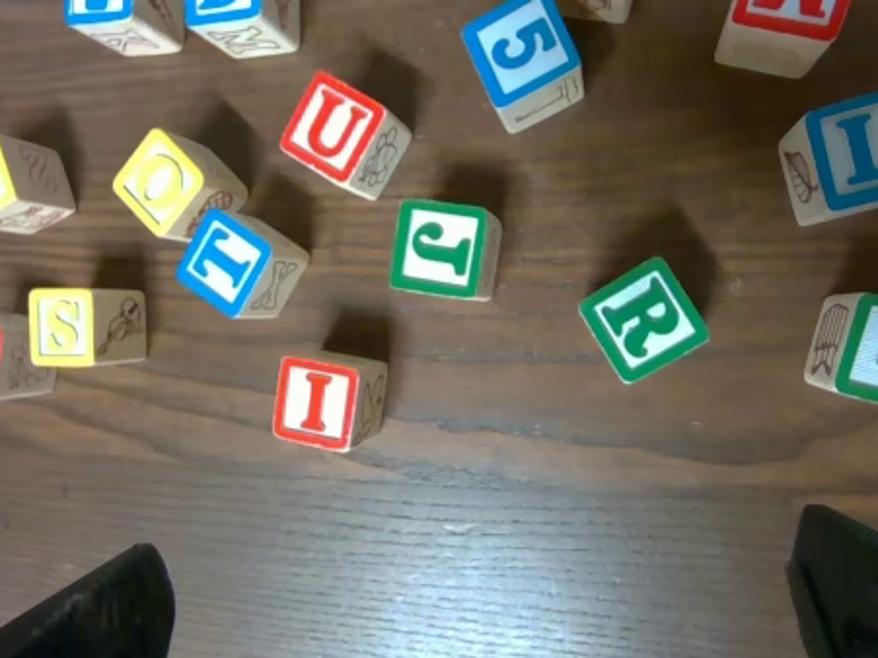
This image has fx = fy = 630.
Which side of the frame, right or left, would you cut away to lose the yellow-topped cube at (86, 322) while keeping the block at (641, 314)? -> left
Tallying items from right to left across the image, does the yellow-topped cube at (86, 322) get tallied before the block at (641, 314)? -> no
